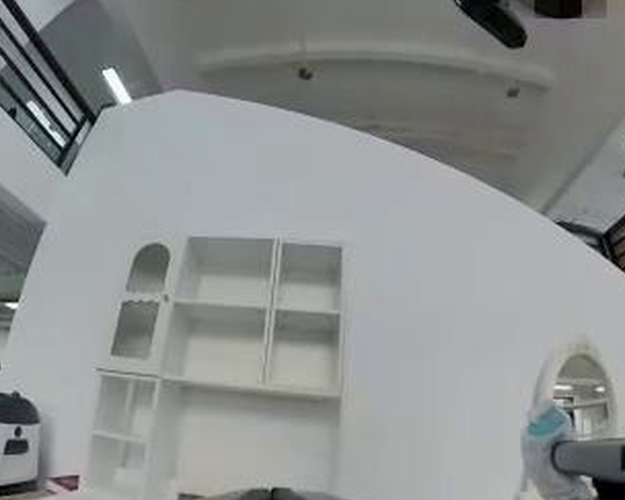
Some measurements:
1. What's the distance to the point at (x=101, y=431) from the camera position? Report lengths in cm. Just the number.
90.5
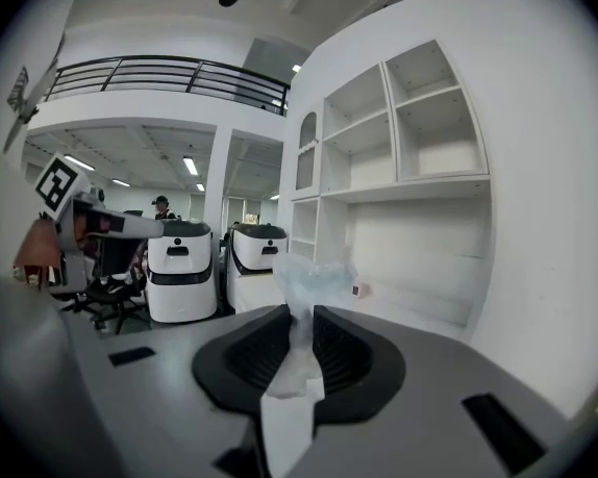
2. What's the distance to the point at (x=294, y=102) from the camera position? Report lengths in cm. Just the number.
183.7
